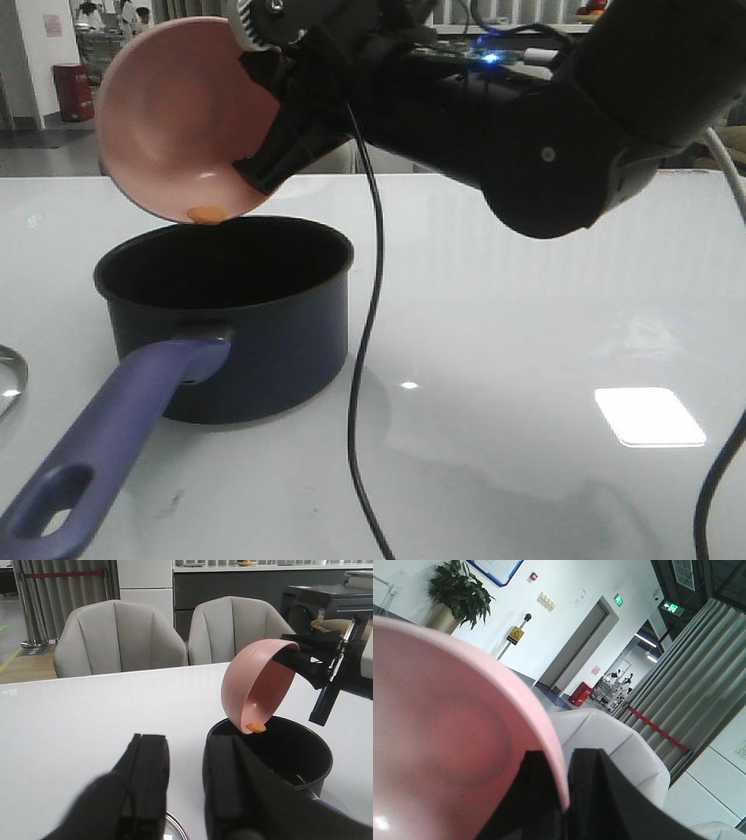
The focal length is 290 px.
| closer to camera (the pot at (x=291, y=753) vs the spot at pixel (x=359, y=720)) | pot at (x=291, y=753) |
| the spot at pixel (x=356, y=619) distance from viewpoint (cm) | 34.6 |
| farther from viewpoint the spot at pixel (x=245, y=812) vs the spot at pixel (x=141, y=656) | spot at pixel (x=141, y=656) |
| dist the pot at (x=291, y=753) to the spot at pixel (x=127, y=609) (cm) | 88.8 |
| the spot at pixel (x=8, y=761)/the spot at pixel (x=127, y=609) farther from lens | spot at pixel (x=127, y=609) |
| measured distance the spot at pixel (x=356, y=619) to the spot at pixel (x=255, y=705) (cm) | 16.6 |
